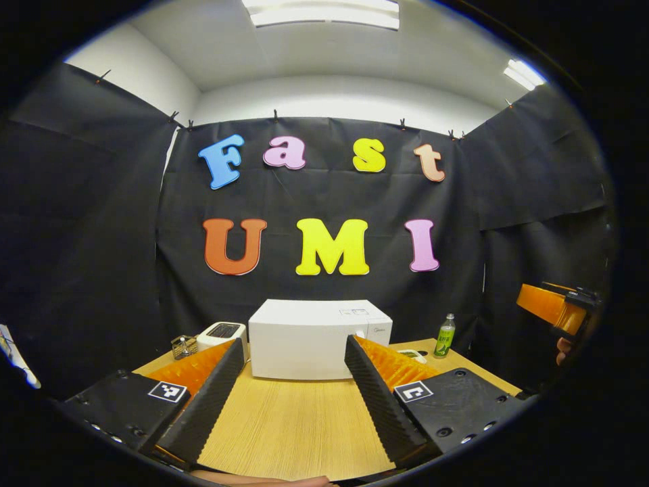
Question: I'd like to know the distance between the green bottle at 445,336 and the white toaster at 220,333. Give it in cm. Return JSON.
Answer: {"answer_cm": 75.5}

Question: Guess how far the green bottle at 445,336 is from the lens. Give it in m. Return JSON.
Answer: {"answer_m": 0.611}

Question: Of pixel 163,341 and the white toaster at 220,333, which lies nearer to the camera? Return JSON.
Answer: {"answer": "white toaster at 220,333"}

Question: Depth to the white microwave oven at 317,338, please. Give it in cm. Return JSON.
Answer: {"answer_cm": 52.7}

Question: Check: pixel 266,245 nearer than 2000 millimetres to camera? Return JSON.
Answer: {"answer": true}

